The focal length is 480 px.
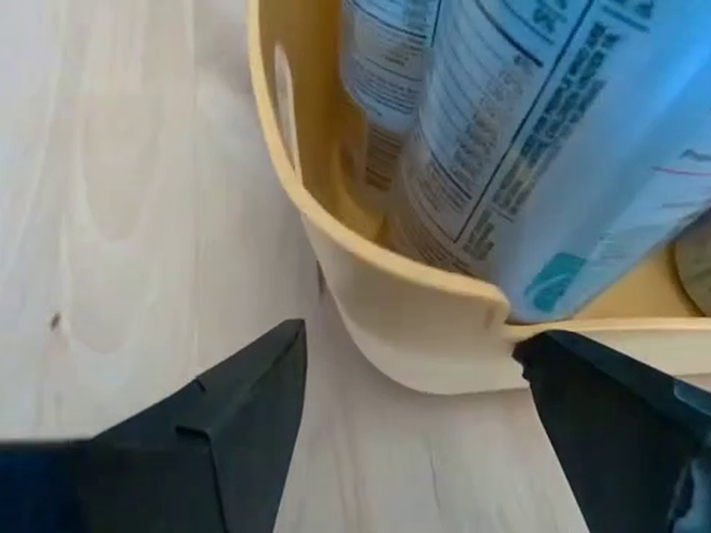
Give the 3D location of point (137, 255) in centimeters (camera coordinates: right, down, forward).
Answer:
(-8.0, -0.4, 18.0)

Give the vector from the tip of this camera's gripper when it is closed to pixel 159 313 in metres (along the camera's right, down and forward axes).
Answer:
(-0.082, -0.002, 0.059)

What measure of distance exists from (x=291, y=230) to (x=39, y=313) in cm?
8.8

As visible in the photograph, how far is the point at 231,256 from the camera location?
181 mm

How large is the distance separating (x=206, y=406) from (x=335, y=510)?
0.298 feet

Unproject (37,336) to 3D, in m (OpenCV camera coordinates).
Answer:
(-0.101, 0.022, 0.157)

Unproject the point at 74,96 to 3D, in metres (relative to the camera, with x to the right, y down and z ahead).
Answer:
(-0.124, -0.075, 0.218)

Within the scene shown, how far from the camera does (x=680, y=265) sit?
0.178 metres

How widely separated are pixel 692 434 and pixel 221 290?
14.6cm

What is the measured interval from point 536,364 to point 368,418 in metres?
0.068

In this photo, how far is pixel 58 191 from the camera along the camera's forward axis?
19.2 centimetres

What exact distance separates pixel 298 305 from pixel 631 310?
123mm

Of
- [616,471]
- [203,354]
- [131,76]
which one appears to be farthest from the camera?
[131,76]

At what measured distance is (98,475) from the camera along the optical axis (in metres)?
0.038

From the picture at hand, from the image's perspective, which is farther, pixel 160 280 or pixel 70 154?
pixel 70 154

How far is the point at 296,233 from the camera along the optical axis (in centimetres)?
18.7

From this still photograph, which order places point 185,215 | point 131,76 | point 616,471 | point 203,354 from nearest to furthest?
1. point 616,471
2. point 203,354
3. point 185,215
4. point 131,76

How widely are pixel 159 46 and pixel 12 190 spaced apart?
97 millimetres

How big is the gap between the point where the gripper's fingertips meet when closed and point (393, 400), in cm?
5.5

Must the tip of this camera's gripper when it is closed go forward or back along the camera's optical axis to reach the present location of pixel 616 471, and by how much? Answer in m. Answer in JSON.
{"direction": "back", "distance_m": 0.034}

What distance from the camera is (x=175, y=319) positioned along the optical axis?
16.7 centimetres

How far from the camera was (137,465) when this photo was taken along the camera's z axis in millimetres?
43

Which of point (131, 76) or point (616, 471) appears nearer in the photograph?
point (616, 471)

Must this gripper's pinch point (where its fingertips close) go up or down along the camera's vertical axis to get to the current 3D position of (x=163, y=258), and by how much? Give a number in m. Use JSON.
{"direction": "up", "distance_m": 0.021}

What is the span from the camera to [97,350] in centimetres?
15.6

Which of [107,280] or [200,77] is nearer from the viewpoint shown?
[107,280]

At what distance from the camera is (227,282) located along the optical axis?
176 millimetres
